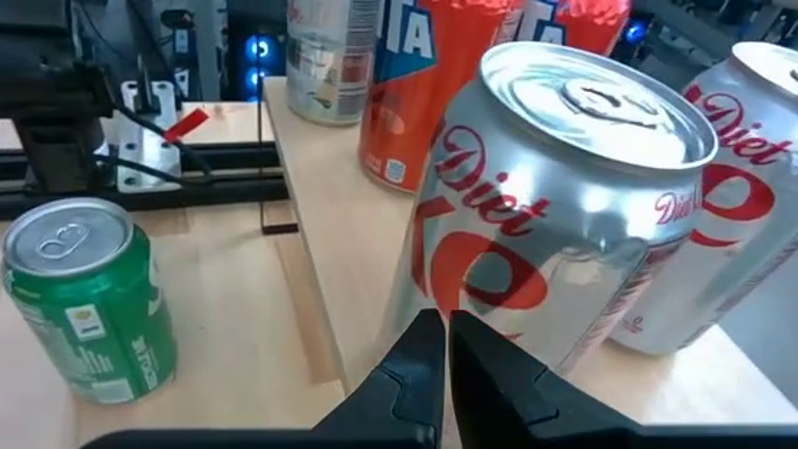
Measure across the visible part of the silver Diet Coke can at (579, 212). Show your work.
True size ≈ 5.9 cm
Edges: (433, 143), (670, 256)
Size in pixels = √((670 − 433)² + (256 − 143)²) = 263 px
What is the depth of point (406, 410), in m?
0.062
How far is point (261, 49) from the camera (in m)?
1.690
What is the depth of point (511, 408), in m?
0.063
